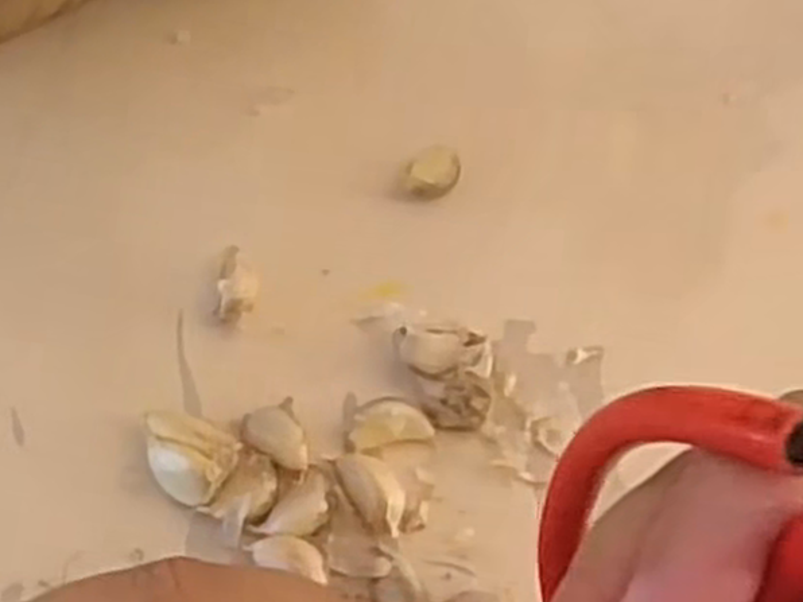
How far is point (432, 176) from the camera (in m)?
0.360
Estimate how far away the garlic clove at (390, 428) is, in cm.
31.2
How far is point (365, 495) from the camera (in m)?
0.295
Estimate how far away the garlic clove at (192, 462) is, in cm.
30.2
